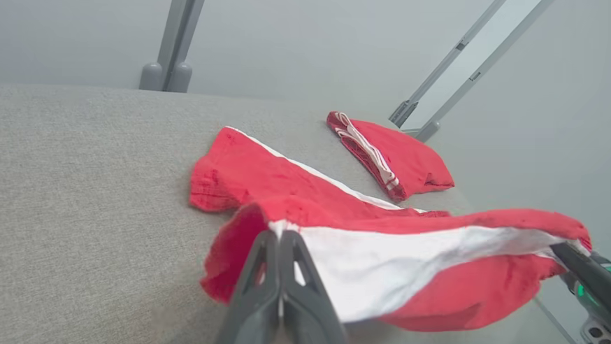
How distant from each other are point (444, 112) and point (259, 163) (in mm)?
1152

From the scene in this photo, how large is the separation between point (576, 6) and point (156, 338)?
4.507 feet

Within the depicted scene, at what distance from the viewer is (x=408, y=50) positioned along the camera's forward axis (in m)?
1.170

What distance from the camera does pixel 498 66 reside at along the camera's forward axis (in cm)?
122.5

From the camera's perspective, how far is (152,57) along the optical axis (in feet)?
2.239

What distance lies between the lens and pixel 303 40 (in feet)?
2.924

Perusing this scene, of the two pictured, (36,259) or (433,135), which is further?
(433,135)

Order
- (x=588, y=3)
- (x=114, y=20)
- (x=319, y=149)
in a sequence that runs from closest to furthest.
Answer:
(x=319, y=149)
(x=114, y=20)
(x=588, y=3)

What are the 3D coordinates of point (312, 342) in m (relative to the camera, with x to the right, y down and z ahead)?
(0.001, 0.034, 0.065)

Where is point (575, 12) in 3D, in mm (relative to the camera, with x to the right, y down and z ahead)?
(792, -468, 1073)

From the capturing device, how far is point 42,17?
0.518 meters

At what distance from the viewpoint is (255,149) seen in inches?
16.00

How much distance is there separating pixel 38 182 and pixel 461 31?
4.362ft

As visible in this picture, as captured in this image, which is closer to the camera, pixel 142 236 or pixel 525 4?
pixel 142 236

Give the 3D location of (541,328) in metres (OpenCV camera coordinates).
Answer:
(0.822, 0.544, 1.149)

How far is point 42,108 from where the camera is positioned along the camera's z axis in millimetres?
319

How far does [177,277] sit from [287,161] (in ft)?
0.672

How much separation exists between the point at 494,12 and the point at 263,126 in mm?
1136

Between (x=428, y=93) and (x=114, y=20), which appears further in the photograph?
(x=428, y=93)

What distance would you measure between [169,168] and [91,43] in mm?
412

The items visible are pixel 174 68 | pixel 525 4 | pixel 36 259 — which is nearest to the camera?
pixel 36 259

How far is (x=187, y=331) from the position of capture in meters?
0.233

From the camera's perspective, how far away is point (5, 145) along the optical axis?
0.267 metres
